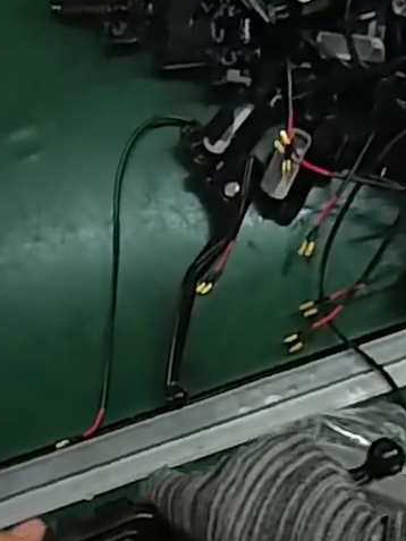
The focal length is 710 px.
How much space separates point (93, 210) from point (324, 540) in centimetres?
30.0

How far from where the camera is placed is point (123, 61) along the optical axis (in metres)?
0.531

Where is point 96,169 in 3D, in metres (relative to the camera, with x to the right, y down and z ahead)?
(-0.080, -0.076, 0.529)

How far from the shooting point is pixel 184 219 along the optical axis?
21.15 inches

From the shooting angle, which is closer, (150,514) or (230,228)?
(150,514)

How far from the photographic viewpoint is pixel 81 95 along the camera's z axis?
0.534m

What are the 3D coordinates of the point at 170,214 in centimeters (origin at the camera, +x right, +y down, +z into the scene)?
(-2.5, -4.2, 53.6)

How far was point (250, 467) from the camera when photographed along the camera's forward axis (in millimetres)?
332

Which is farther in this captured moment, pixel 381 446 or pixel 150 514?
pixel 381 446

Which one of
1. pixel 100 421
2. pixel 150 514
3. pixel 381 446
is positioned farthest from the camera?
pixel 100 421

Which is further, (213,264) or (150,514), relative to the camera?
(213,264)

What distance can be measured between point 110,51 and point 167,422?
11.00 inches

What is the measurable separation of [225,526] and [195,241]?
26.4 cm

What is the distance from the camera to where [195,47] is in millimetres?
520

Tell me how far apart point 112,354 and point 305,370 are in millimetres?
142

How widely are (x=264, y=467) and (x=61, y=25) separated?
14.58 inches

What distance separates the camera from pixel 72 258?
20.86 inches

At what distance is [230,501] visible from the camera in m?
0.315

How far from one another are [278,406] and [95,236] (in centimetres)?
18.4

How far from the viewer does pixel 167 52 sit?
52.6 cm

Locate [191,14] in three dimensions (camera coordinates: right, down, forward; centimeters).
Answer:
(-0.9, -19.0, 51.8)

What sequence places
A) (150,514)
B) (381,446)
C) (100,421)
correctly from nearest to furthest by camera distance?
(150,514) < (381,446) < (100,421)

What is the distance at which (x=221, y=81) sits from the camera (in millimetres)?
511
